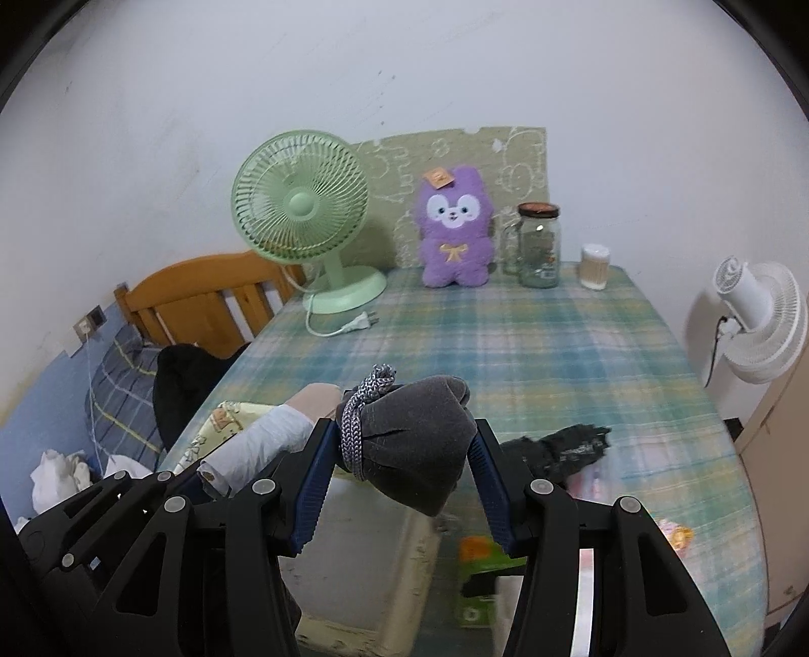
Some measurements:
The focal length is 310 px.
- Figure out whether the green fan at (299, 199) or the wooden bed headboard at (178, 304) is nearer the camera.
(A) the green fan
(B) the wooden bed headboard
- A
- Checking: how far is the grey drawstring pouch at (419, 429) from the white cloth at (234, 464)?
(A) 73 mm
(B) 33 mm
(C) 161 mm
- A
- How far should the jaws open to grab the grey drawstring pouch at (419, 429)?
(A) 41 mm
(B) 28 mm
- A
